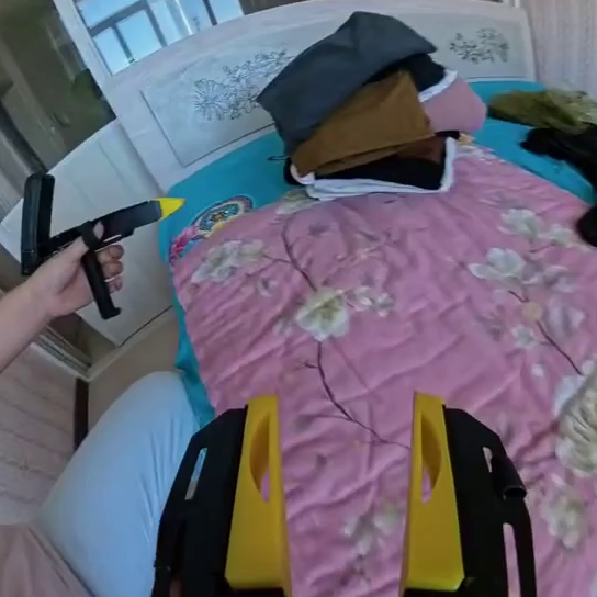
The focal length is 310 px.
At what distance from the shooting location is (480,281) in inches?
15.50

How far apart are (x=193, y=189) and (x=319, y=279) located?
68.6 centimetres

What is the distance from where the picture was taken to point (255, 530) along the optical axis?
0.187ft

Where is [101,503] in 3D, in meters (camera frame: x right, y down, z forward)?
(-0.274, 0.238, 0.301)

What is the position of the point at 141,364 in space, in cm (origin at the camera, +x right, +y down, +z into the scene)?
(-76.1, 27.0, 137.2)

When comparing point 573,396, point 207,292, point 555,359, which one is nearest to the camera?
point 573,396

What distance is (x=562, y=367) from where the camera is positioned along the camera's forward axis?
0.276 metres

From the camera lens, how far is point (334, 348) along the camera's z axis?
15.17 inches

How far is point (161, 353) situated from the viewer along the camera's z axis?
136.1cm

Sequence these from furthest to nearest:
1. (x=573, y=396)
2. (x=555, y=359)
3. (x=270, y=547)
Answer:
(x=555, y=359) → (x=573, y=396) → (x=270, y=547)

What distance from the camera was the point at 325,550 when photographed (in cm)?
22.6

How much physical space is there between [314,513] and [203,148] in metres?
1.102

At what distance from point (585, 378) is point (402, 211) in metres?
0.401

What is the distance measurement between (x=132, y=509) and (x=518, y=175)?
921mm

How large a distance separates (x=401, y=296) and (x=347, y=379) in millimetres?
142

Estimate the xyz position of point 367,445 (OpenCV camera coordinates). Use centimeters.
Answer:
(7.1, 15.1, 29.0)

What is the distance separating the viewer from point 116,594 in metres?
0.223

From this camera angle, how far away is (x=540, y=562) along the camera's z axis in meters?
0.145

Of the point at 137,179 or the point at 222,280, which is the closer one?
the point at 222,280

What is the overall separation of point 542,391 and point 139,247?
1.419m

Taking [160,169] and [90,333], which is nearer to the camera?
[160,169]

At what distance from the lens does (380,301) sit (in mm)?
413

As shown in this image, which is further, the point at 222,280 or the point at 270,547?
the point at 222,280
